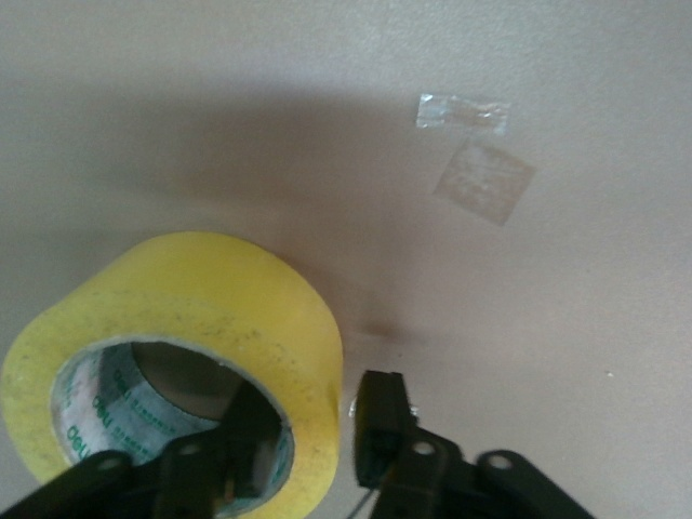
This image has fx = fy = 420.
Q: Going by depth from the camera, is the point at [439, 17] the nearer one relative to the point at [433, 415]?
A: Yes
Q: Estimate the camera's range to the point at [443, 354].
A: 179 millimeters
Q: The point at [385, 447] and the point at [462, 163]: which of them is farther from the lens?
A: The point at [462, 163]
